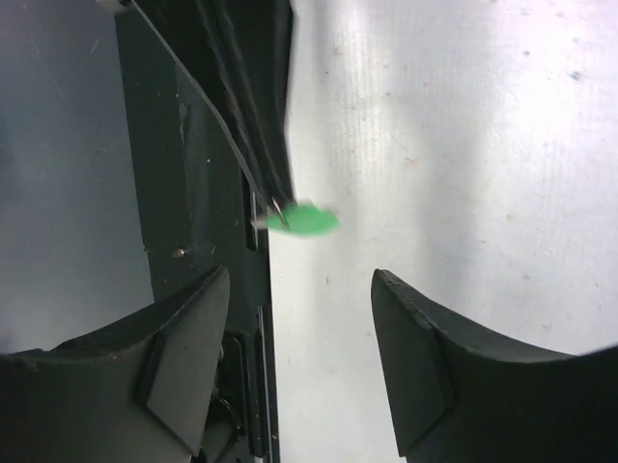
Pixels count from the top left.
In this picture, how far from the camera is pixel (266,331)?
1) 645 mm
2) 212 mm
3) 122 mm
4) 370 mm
4
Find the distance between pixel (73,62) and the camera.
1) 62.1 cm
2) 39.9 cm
2
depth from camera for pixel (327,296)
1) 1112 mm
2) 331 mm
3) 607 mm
2
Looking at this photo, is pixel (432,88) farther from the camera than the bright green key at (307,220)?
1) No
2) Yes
2
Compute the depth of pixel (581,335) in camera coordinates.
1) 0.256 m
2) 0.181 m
1
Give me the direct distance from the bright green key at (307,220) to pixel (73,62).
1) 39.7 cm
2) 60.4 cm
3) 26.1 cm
1
